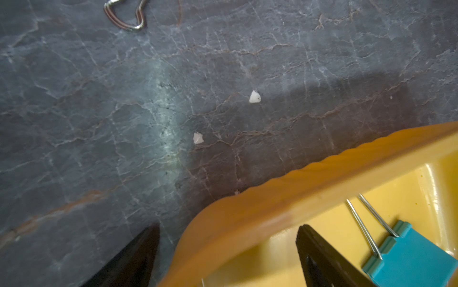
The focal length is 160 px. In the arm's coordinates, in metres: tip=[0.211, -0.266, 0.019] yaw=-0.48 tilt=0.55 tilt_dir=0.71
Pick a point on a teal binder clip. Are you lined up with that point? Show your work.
Teal binder clip: pixel (408, 262)
Where the gripper would land: (223, 223)
Error right in the picture ~ 0.139 m
Error up in the picture ~ -0.035 m
Picture right, in the arm's axes = (cos(yaw), sin(yaw)) = (cos(-0.48), sin(-0.48)) = (0.887, -0.462)
Picture up, in the arm's axes = (-sin(yaw), cos(yaw)) = (0.462, 0.887)
Move = error right * picture right + error up * picture up = 0.139 * (0.887, -0.462) + (-0.035) * (0.462, 0.887) = (0.107, -0.095) m
New position = tip + move = (0.211, -0.266) + (0.107, -0.095) = (0.318, -0.361) m
Distance to move = sqrt(0.107**2 + (-0.095)**2) = 0.143 m
Lined up (within 0.02 m)? 0.143 >= 0.02, so no
